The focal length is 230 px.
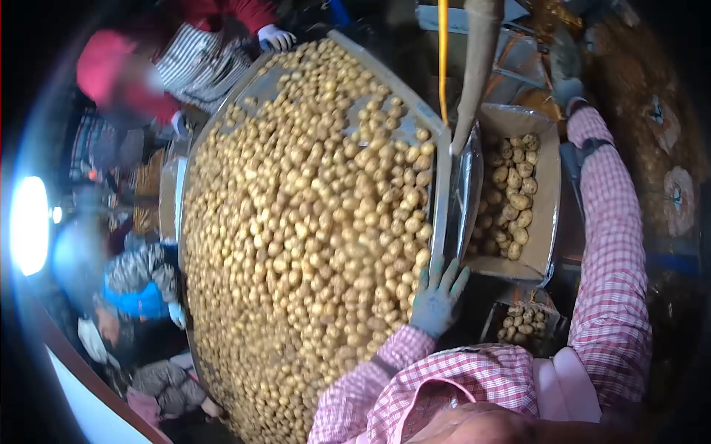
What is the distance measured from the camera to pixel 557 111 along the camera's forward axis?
1.534 ft

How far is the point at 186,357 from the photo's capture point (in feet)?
2.843

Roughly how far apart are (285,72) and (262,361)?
1037 millimetres

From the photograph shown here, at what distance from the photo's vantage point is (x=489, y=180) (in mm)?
605

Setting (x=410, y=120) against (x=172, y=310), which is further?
(x=172, y=310)

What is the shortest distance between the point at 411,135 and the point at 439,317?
0.444 meters

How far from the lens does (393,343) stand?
1.383 ft

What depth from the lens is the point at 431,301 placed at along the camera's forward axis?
43.8 cm

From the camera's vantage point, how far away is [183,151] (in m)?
1.033

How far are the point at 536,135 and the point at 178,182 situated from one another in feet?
4.646

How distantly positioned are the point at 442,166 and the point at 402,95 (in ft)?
0.734

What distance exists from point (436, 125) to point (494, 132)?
0.780 ft

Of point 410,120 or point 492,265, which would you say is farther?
point 492,265

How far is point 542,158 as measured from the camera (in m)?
0.491

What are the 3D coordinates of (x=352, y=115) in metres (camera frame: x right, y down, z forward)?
(-0.046, -0.347, 0.591)

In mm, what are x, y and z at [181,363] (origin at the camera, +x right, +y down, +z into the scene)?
(-1094, 752, 824)

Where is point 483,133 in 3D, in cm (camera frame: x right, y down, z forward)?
(32.6, -28.8, 53.5)

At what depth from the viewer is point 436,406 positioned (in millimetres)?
201

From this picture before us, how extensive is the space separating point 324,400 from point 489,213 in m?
0.642

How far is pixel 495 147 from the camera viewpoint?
578mm
